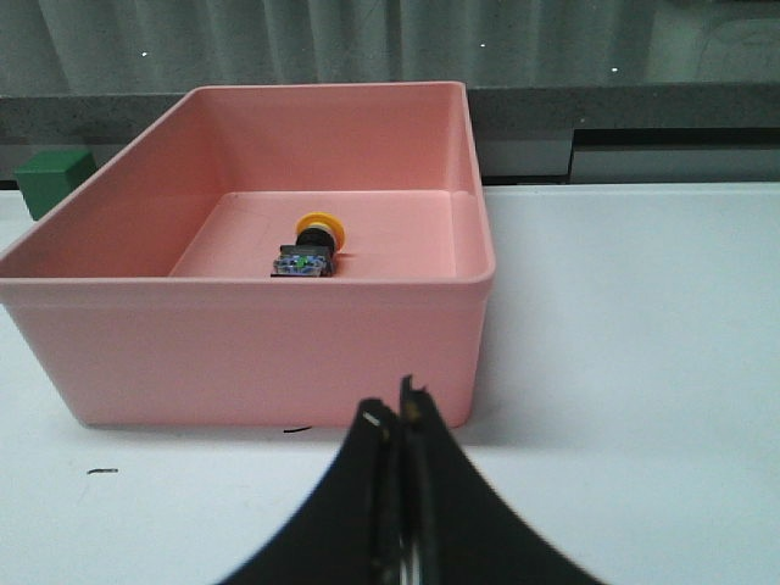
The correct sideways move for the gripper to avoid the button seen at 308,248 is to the right.
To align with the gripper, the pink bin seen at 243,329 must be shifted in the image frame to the right.
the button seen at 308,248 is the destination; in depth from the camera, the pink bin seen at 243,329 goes farther
